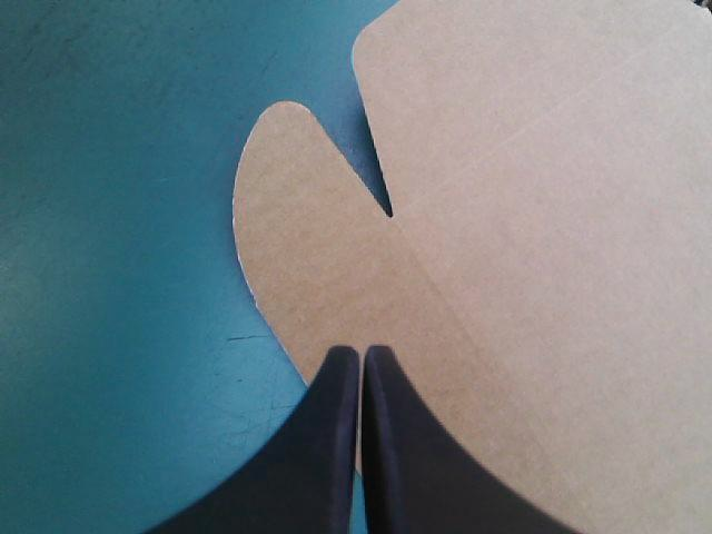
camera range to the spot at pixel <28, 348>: 33.5 cm
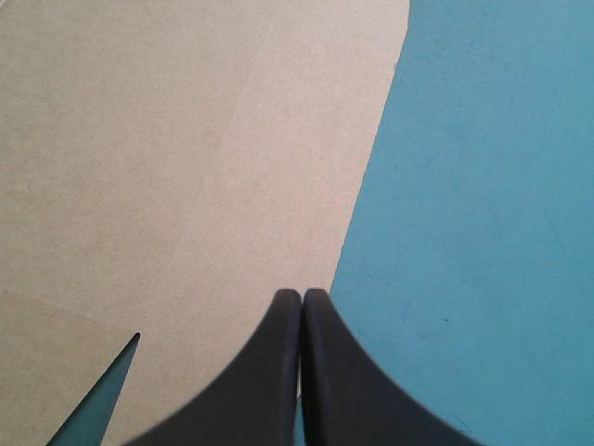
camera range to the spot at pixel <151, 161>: 30.7 cm
